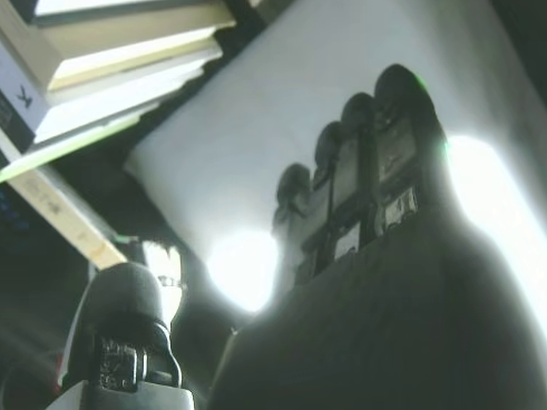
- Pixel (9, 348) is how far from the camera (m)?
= 0.625
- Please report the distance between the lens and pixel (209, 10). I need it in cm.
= 27.7
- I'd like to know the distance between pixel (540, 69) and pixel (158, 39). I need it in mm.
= 402
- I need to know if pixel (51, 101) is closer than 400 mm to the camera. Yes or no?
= Yes
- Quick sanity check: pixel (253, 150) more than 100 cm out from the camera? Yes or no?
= No
